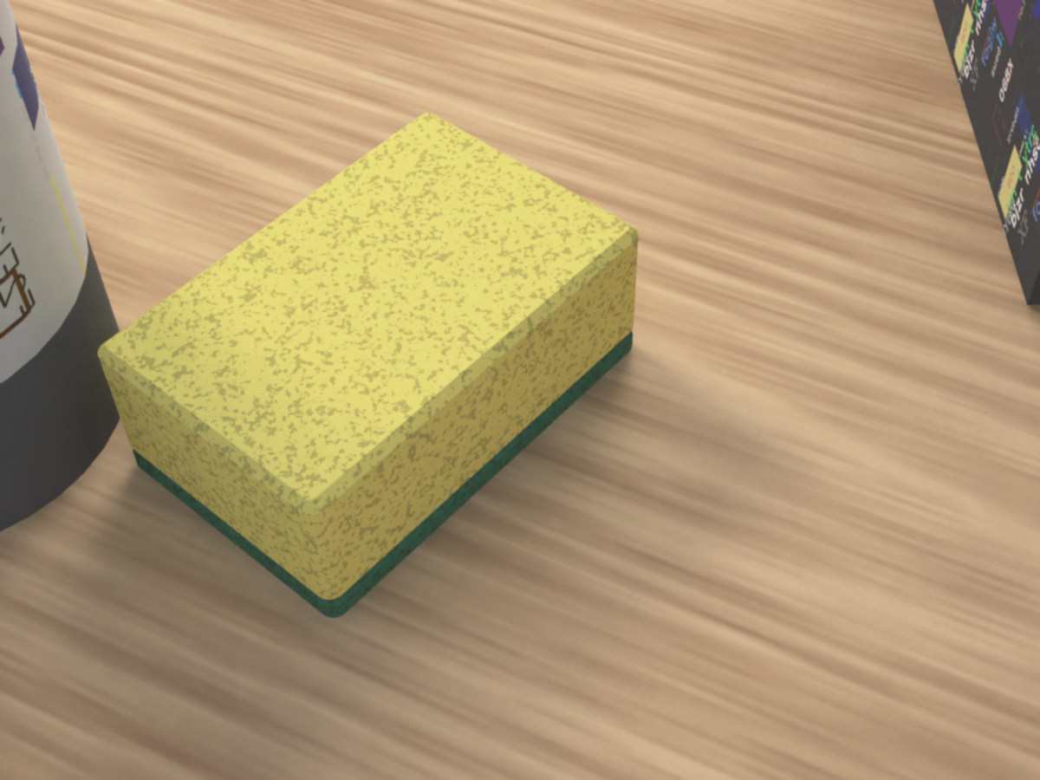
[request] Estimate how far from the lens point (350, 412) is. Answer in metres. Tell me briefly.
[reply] Estimated at 0.289 m.
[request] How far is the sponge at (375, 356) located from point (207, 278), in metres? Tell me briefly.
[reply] 0.044 m or so.
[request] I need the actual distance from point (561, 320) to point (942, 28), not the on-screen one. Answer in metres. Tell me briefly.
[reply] About 0.185 m apart.
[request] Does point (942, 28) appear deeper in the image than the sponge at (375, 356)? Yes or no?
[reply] Yes.
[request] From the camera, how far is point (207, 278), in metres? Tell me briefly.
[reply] 0.314 m from the camera.
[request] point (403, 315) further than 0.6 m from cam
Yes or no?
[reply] No.
